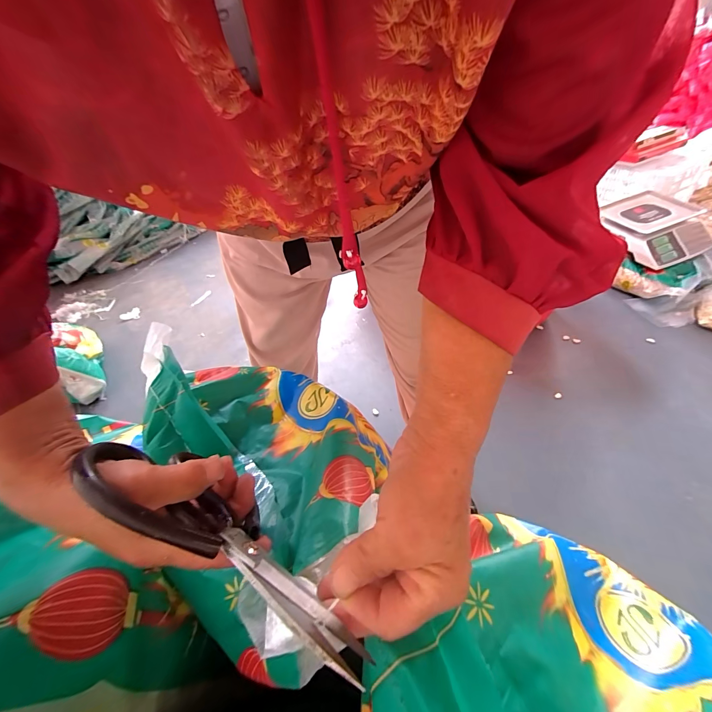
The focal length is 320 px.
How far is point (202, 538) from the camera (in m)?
0.195
